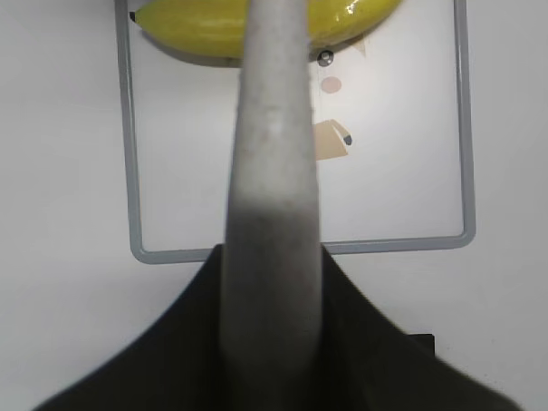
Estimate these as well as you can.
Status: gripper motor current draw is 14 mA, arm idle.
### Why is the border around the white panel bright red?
It isn't red; the border is grey.

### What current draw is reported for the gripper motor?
The gripper motor is reported as drawing 14 mA.

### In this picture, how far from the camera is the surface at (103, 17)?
11 in

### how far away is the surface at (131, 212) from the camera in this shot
12 in

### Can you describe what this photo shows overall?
A banana lies at the top of the view on a white panel with a grey, rounded-corner border, and the area around it is pale. A blurry grey bar runs down the middle, close to the camera, with blurred black parts at the bottom. Some flat beige shapes also show on the white panel.

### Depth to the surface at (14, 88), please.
11 in

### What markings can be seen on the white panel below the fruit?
There are flat beige patches on it, including a small rounded one and a larger angular one with a dark spot at its edge.

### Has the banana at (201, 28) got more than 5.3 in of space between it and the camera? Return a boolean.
True

